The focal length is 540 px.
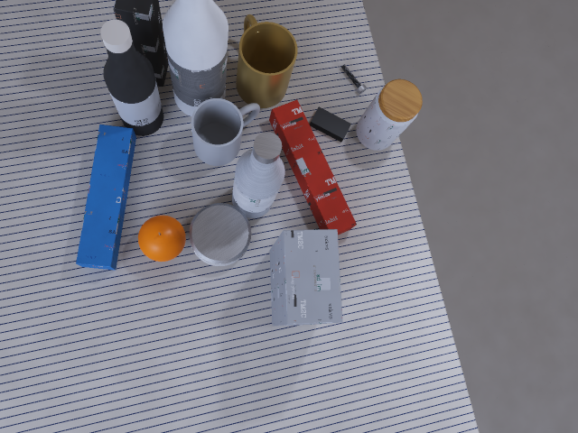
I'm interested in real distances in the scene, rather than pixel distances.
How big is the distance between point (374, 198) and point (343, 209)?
3.05 inches

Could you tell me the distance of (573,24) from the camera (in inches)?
68.55

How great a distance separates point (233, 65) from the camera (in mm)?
832

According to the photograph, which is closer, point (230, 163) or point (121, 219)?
point (121, 219)

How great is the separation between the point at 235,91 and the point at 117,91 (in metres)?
0.216

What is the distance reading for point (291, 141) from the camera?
774 mm

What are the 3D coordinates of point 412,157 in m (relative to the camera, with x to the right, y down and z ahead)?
(0.355, -0.170, 1.571)

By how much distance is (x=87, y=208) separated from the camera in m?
0.721

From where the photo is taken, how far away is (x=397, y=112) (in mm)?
713

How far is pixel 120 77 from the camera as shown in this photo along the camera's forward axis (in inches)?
24.83

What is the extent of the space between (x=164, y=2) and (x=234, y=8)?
107mm

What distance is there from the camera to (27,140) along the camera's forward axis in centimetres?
76.7

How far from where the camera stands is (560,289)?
1.548 metres

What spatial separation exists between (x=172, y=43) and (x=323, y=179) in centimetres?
27.5

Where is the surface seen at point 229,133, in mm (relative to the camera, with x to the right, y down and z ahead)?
(-88, -122, 805)

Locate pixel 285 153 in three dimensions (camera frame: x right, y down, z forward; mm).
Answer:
(-5, -93, 807)

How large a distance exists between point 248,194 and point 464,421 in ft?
1.460

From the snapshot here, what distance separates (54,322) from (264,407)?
30.2 centimetres

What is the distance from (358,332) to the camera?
773 mm
